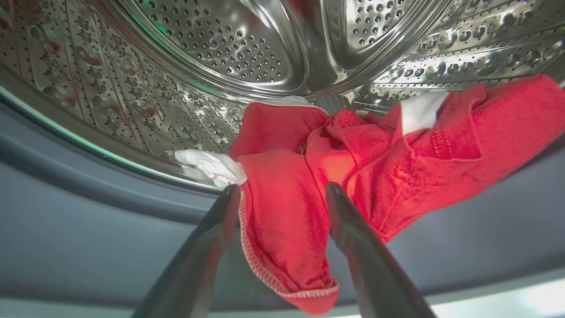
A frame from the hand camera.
Q: Find the red clothes and give the pixel.
A: (x=353, y=168)
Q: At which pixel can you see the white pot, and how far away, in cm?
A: No white pot in view.
